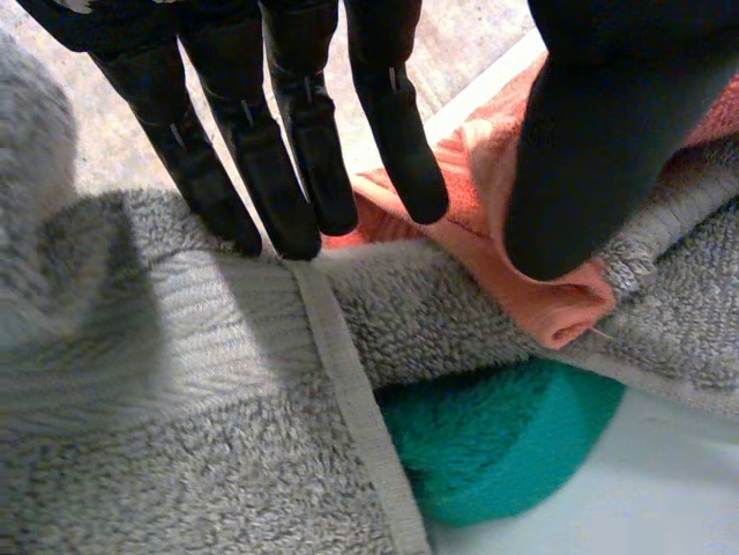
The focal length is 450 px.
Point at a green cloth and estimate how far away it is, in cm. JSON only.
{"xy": [498, 446], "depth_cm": 10.8}
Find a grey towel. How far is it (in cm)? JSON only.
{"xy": [174, 382], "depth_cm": 10.1}
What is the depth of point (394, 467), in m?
0.10
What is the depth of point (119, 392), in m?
0.10
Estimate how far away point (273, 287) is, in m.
0.12
